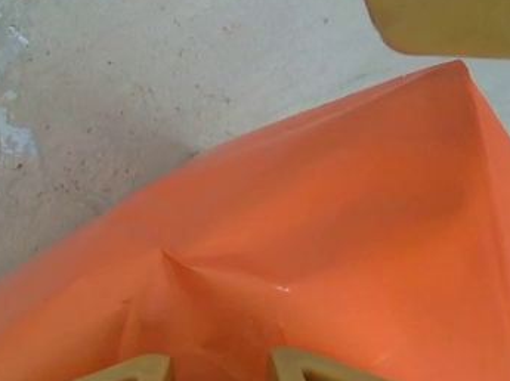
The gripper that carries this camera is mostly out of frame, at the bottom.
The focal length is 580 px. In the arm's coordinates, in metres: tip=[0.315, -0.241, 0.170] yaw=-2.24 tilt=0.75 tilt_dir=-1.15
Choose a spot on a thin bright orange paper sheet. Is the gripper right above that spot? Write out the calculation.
Thin bright orange paper sheet: at (380, 234)
Going straight down, the gripper lands at: (216, 374)
Error right in the picture ≈ 0.030 m
Error up in the picture ≈ 0.024 m
Picture right, in the arm's axes = (cos(yaw), sin(yaw)) = (cos(-2.24), sin(-2.24)) = (-0.620, -0.784)
Picture up, in the arm's axes = (-sin(yaw), cos(yaw)) = (0.784, -0.620)
Move = error right × picture right + error up × picture up = 0.030 × (-0.620, -0.784) + 0.024 × (0.784, -0.620) = (0.000, -0.038) m
Goal = tip + move = (0.315, -0.241) + (0.000, -0.038) = (0.315, -0.279) m
Length of the move = √(0.000² + (-0.038)²) = 0.038 m
Lined up (within 0.02 m)? 0.038 ≥ 0.02, so no
